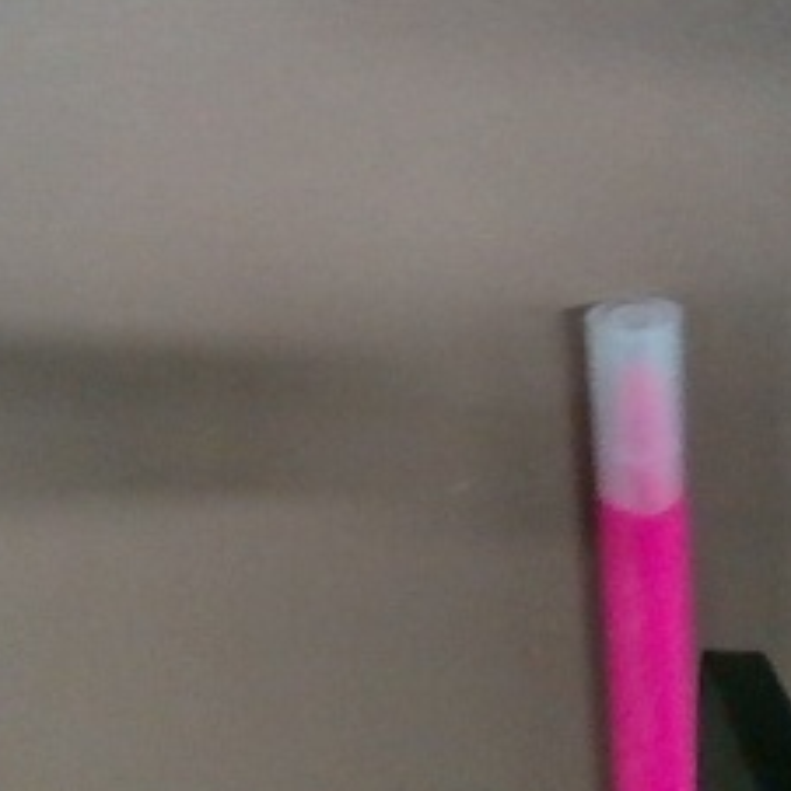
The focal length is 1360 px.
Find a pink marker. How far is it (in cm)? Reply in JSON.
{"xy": [631, 334], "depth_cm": 23.1}
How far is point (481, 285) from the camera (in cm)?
23.3
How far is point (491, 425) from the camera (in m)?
0.243
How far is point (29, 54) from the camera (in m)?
0.213
